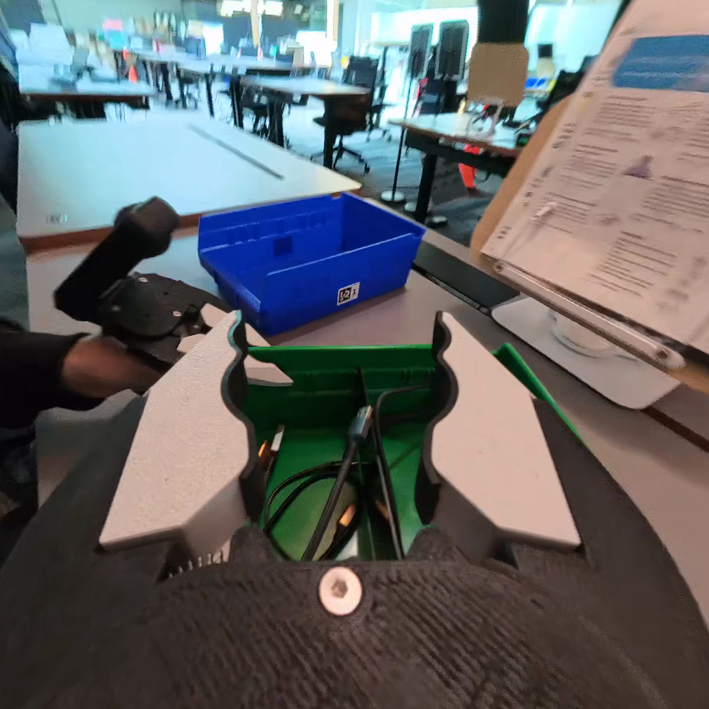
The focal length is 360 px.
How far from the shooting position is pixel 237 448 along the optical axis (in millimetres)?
75

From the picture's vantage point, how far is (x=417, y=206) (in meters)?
2.674

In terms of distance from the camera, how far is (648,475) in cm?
37.5

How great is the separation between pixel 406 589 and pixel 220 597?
26 mm

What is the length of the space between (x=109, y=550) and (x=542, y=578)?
69mm

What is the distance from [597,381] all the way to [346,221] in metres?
0.486

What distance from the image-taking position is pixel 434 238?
785 millimetres

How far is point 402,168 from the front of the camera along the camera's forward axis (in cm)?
408.9

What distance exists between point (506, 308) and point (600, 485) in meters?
0.557

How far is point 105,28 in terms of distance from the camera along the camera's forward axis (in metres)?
4.577

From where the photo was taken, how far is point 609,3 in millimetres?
4574

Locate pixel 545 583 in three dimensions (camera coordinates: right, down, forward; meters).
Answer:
(0.029, 0.034, 0.057)

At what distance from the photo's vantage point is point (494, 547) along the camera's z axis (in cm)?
6.5

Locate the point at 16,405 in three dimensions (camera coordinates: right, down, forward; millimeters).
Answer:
(-276, 40, 280)

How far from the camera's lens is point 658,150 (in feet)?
1.227

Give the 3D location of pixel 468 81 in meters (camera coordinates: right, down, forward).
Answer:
(0.579, -1.409, 1.802)

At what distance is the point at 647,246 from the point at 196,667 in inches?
19.14
